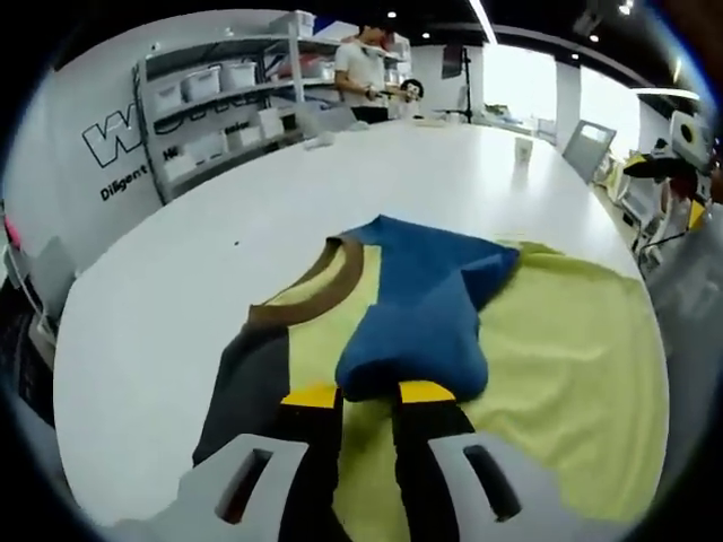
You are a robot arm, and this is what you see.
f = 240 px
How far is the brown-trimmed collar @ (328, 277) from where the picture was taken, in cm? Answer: about 22.5cm
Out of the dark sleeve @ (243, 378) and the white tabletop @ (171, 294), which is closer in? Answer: the dark sleeve
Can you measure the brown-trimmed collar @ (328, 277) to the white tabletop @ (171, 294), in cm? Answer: about 21.9cm
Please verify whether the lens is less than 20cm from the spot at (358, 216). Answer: no
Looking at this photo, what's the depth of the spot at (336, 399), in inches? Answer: about 3.4in
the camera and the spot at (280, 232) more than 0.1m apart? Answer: yes
